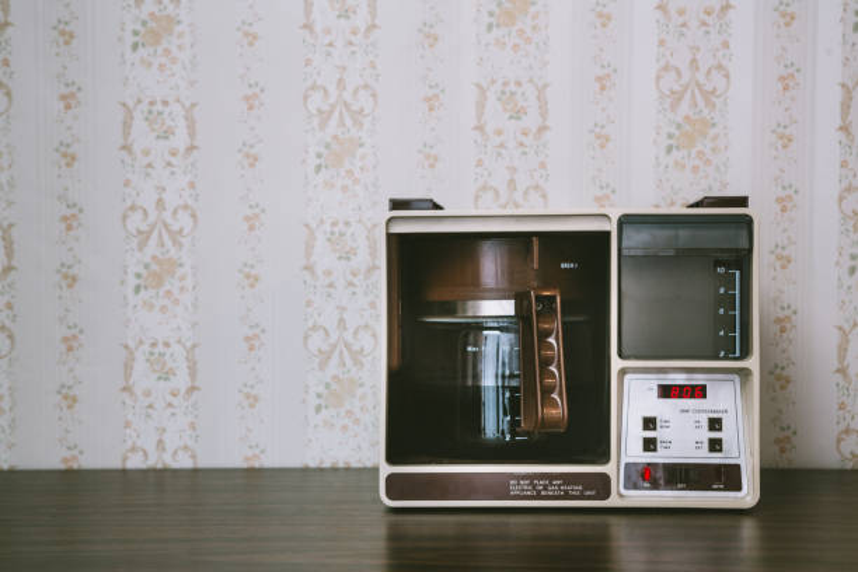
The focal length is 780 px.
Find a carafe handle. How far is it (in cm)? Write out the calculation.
Position in the image: (541, 362)
Edges: (537, 289), (546, 432)
Size in the image = sqrt((546 - 537)**2 + (432 - 289)**2) = 143 px
Actual size ~ 12.1 cm
Distance from the camera = focal length * actual size / size in the image = 780 * 12.1 / 143 = 66.0 cm
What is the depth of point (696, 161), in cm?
88.5
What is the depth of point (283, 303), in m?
0.895
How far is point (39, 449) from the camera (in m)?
0.892
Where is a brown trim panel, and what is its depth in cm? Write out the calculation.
Position in the image: (496, 487)
Edges: (384, 484), (609, 487)
Size in the image = sqrt((609 - 384)**2 + (487 - 484)**2) = 225 px
Actual size ~ 19.8 cm
Distance from the camera = focal length * actual size / size in the image = 780 * 19.8 / 225 = 68.6 cm
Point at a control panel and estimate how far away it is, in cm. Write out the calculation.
Position in the image: (683, 435)
Edges: (631, 375), (735, 495)
Size in the image = sqrt((735 - 631)**2 + (495 - 375)**2) = 159 px
Actual size ~ 14.0 cm
Distance from the camera = focal length * actual size / size in the image = 780 * 14.0 / 159 = 68.7 cm
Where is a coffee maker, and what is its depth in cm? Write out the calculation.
Position in the image: (571, 358)
Edges: (383, 358), (756, 358)
Size in the image = 756 - 383 = 373 px
Actual size ~ 33.3 cm
Distance from the camera = focal length * actual size / size in the image = 780 * 33.3 / 373 = 69.6 cm
